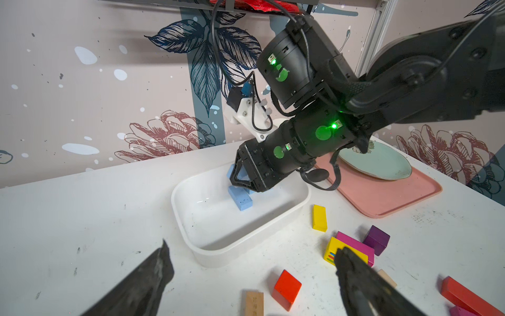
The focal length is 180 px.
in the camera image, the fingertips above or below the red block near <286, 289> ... Above
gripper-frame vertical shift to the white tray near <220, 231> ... Down by 7 inches
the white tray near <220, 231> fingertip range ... 10 inches
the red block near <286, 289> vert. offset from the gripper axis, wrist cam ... Down by 7 inches
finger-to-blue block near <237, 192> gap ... 12 inches
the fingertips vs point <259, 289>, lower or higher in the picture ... Higher
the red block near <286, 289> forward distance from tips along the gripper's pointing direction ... 3 inches
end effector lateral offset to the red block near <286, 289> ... Right by 2 inches
